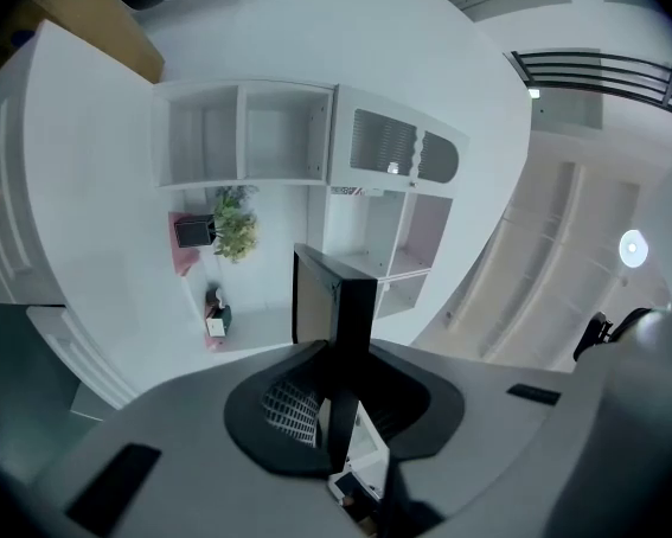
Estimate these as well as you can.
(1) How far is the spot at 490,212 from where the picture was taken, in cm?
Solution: It's about 139.6 cm away.
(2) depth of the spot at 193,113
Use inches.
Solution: The spot at 193,113 sits about 16.0 in away.
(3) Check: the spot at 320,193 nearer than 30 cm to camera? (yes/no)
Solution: no
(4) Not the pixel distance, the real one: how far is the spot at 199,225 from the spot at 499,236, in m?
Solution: I'd say 5.759 m.
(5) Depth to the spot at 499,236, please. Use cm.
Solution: The camera is 367.9 cm from the spot at 499,236.
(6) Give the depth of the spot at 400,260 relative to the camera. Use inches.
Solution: Estimated at 39.5 in.
